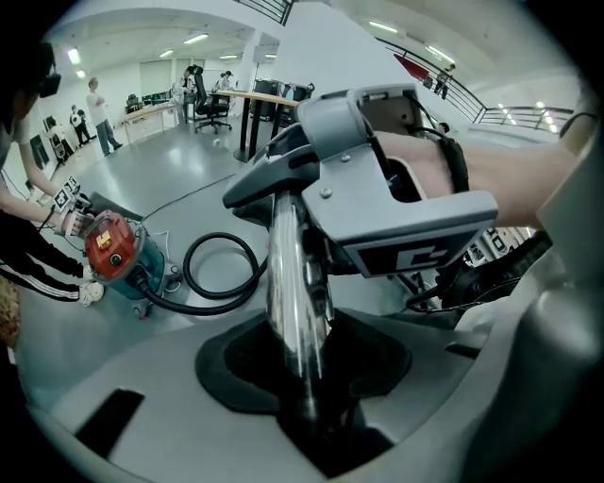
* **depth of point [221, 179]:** 1.25 m
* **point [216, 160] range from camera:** 1.43 m
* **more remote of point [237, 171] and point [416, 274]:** point [237, 171]
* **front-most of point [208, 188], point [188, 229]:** point [188, 229]
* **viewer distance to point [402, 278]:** 1.05 m
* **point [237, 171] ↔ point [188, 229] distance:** 0.86 m
